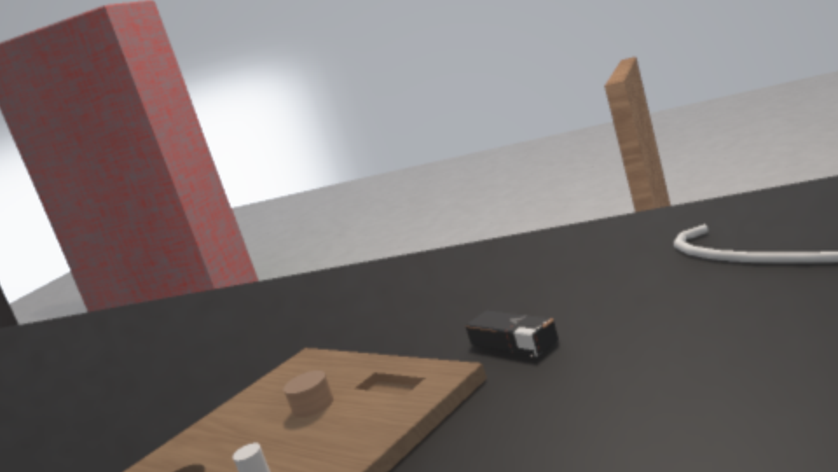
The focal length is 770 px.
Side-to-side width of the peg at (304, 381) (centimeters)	2 cm
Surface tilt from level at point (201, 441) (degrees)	0°
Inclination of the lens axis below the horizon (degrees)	15°
